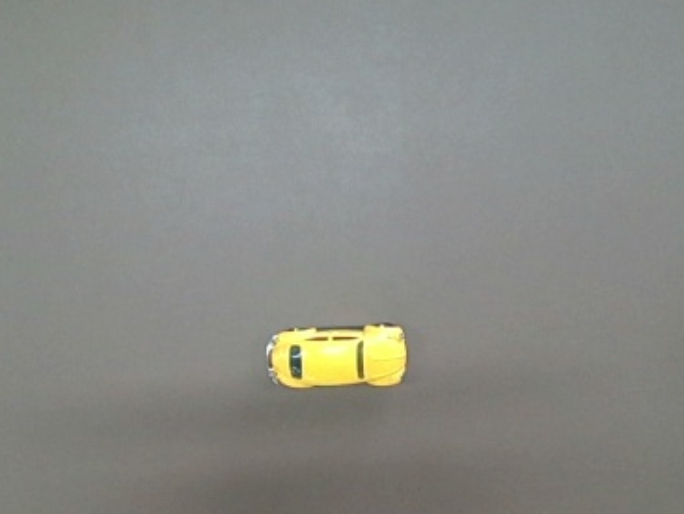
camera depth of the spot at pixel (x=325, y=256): 58.1 cm
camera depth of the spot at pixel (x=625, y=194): 58.6 cm
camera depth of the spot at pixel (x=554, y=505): 59.2 cm
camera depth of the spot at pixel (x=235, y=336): 58.1 cm
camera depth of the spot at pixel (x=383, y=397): 58.6 cm
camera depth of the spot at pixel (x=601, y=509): 59.3 cm
